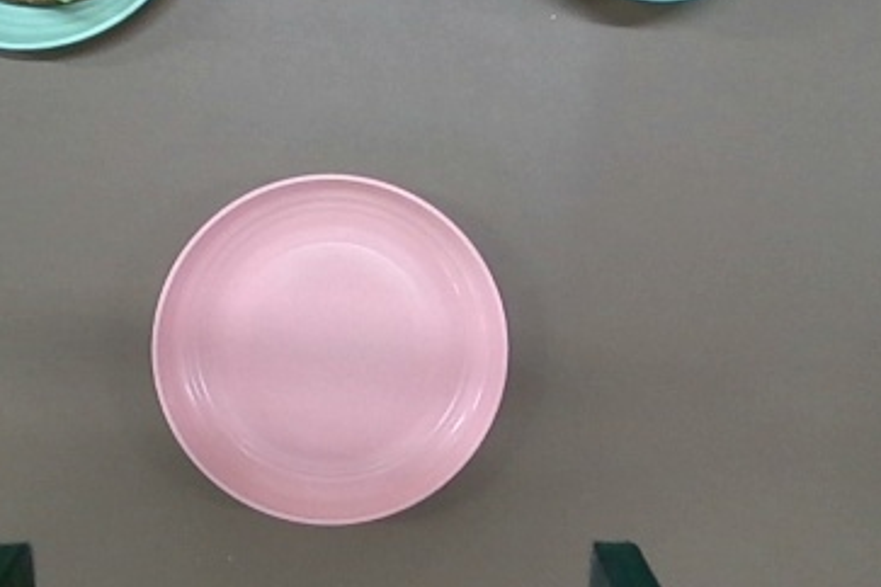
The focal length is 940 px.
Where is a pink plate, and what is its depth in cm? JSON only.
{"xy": [331, 326], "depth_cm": 54.7}
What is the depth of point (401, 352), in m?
0.547
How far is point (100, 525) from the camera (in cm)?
55.4
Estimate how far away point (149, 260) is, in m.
0.545
